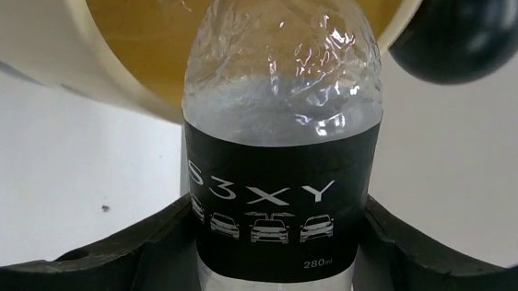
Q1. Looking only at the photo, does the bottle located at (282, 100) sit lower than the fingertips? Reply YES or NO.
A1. NO

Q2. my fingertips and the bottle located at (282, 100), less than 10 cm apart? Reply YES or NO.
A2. YES

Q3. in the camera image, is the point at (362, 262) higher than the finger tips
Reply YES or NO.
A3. NO

